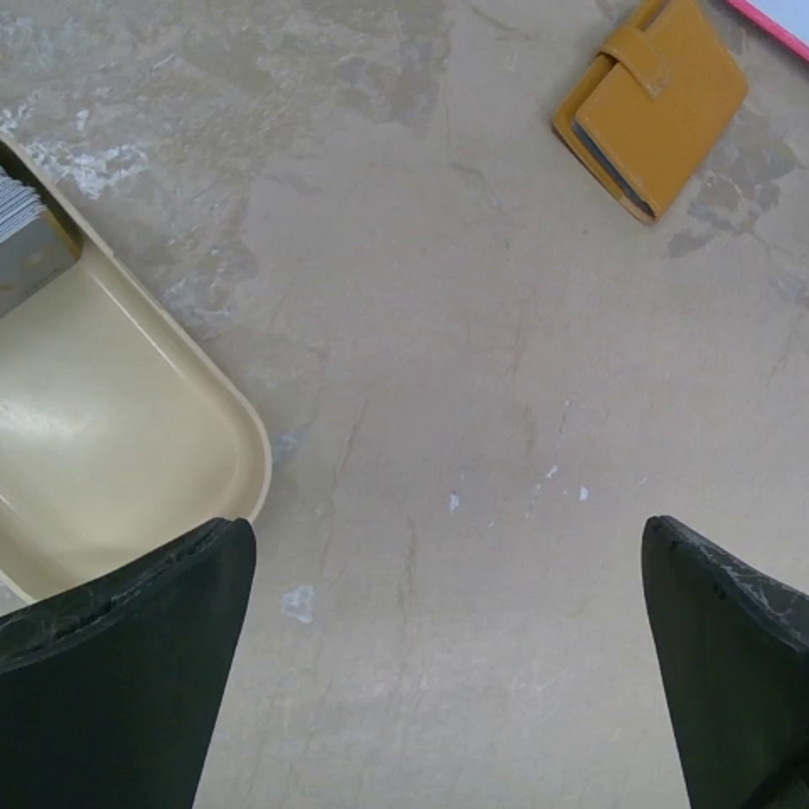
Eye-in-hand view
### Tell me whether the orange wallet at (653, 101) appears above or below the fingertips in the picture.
Above

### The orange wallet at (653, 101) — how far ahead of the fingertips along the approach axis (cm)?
28.9 cm

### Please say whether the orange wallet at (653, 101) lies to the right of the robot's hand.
Yes

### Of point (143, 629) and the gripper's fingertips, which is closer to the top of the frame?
The gripper's fingertips

